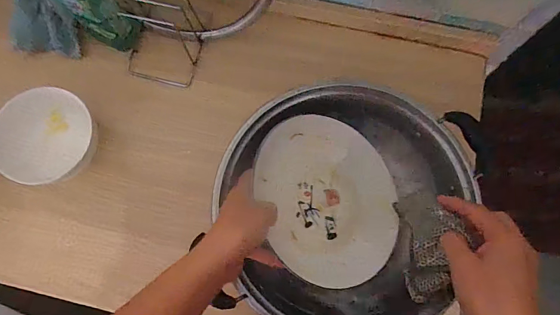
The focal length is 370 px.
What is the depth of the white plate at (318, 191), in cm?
41.5
